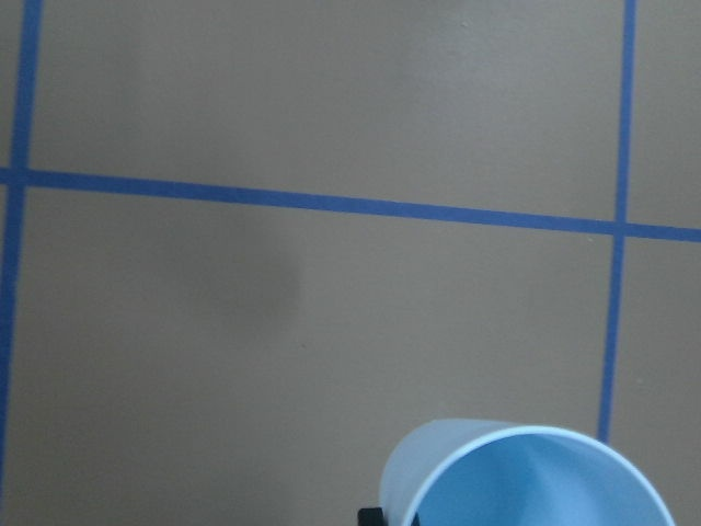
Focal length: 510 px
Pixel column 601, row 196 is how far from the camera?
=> 379 mm or so.
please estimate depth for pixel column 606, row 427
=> About 387 mm from the camera.
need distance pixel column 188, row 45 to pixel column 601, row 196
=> Just about 306 mm.
